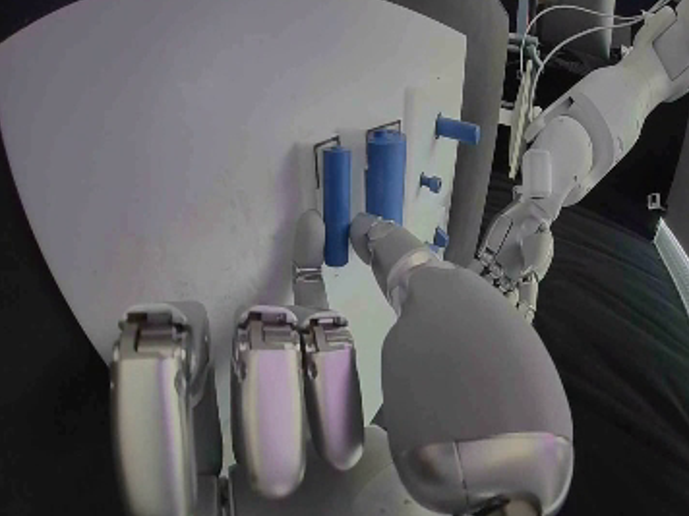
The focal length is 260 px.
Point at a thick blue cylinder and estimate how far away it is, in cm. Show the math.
Pixel: (386, 172)
Edges: (366, 177), (403, 177)
Size in the image = 403 − 366 = 37 px
Actual size ≈ 2.2 cm
Depth = focal length × actual size / size in the image = 260 × 2.2 / 37 = 15.5 cm
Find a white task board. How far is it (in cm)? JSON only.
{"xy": [159, 136], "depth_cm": 7.1}
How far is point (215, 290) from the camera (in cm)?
10.8
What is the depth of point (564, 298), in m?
1.181
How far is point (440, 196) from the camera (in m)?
0.308
